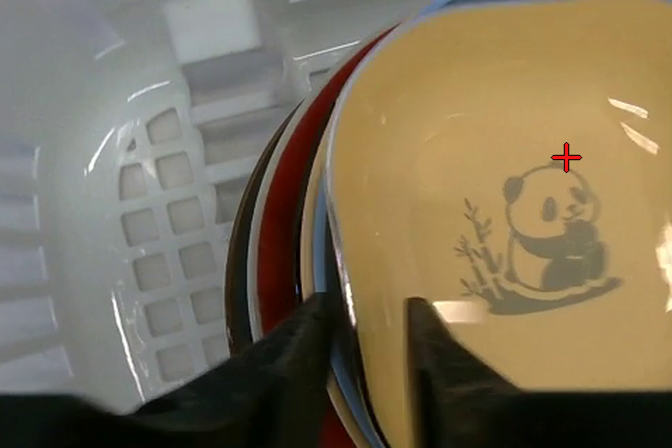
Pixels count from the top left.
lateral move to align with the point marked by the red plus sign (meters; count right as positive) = +0.065
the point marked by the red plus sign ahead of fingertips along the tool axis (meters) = 0.057
